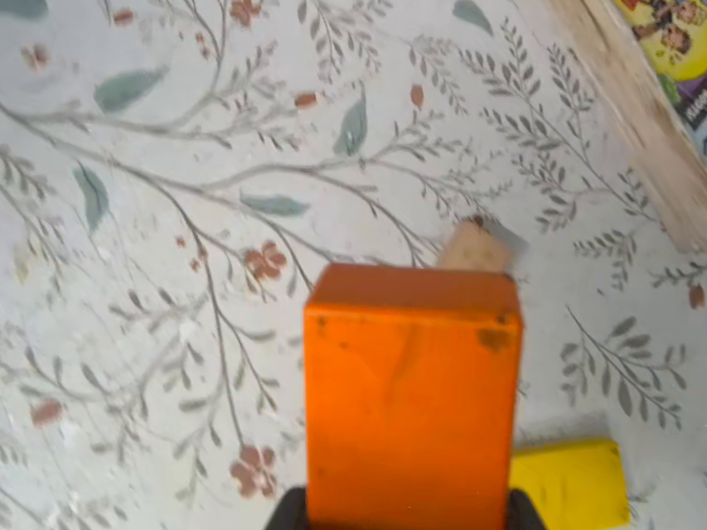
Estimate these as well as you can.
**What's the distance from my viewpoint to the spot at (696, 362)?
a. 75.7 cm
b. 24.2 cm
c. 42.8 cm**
b. 24.2 cm

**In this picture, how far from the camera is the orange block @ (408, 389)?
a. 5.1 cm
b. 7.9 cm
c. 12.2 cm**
b. 7.9 cm

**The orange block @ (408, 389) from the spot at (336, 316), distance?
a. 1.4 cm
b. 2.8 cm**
a. 1.4 cm

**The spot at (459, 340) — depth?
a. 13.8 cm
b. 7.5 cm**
b. 7.5 cm

